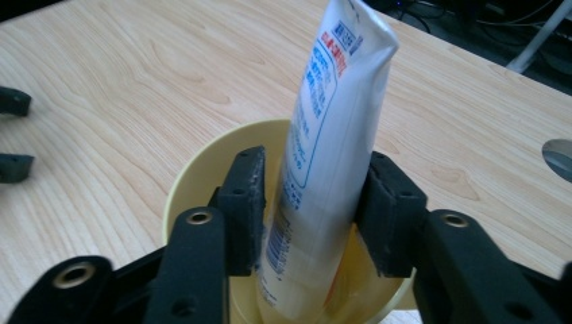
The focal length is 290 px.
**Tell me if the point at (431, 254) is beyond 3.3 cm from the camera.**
yes

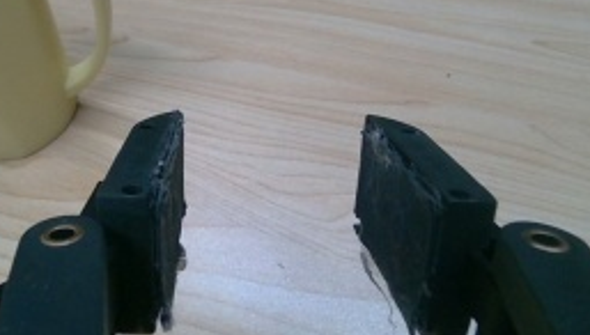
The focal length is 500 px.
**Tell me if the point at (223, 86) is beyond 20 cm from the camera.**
yes

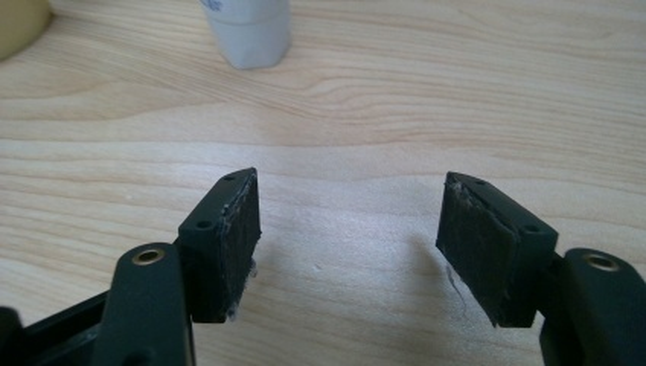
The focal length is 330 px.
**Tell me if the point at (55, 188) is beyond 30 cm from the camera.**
no

